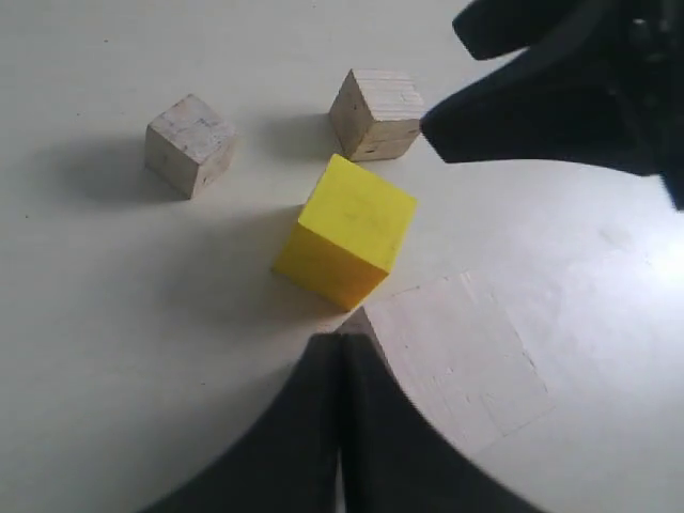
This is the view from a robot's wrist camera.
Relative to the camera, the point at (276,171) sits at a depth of 37.4 centimeters.
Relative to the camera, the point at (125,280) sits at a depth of 29.8 centimeters.
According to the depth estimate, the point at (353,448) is 8.5 centimeters from the camera.
